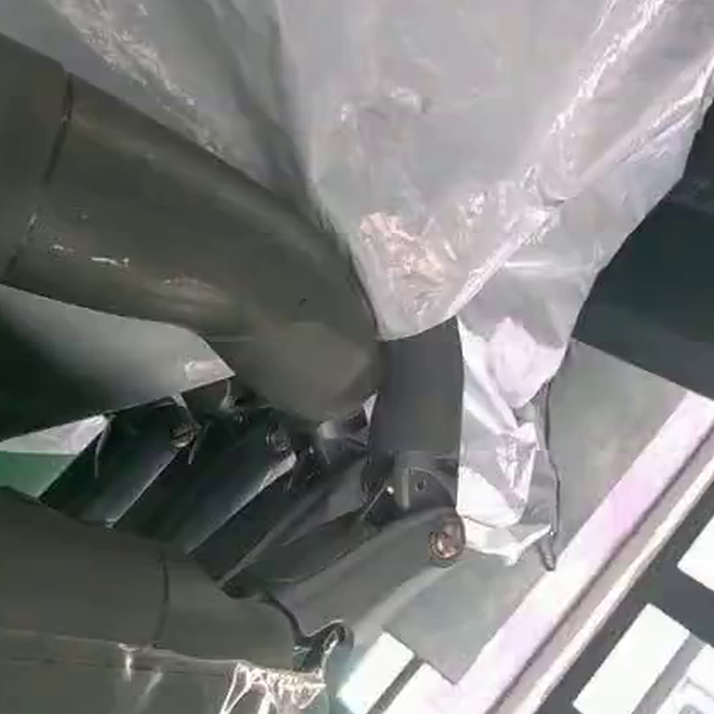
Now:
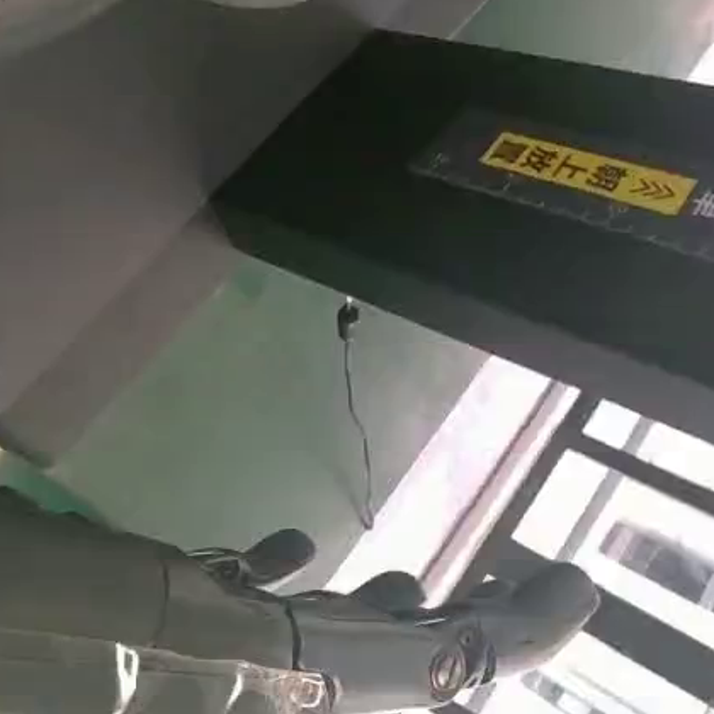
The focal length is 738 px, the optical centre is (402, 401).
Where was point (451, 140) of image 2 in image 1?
[712, 161]
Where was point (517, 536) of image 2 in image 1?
[683, 565]
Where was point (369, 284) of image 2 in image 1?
[609, 331]
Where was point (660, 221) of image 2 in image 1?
out of view
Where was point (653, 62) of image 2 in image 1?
out of view
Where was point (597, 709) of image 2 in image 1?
out of view
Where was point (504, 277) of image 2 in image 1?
out of view
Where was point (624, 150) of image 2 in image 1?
out of view
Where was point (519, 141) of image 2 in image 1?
out of view
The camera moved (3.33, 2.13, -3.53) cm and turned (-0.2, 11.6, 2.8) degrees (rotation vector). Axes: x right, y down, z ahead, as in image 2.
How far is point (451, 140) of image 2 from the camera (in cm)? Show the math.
Match in image 1: (712, 161)
Lens distortion: small
With the camera's turn undone = (712, 161) rotated by (0.2, -11.6, -2.8) degrees = (537, 162)
Disparity in x = 537 − 451 = 86 px
Pixels from centre = 537 − 402 = 135 px
Depth = (focal length × move right − pixels from centre × move ahead) / disparity = (738 × 3.33 − 135 × (-3.53)) / 86 = (2457.54 − (-476.55)) / 86 = 2934.09 / 86 = 34.1 cm
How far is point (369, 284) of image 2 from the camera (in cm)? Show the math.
Match in image 1: (609, 331)
Lens distortion: small
With the camera's turn undone = (609, 331) rotated by (0.2, -11.6, -2.8) degrees = (451, 325)
Disparity in x = 451 − 369 = 82 px
Pixels from centre = 451 − 402 = 49 px
Depth = (focal length × move right − pixels from centre × move ahead) / disparity = (738 × 3.33 − 49 × (-3.53)) / 82 = (2457.54 − (-172.97)) / 82 = 2630.51 / 82 = 32.1 cm
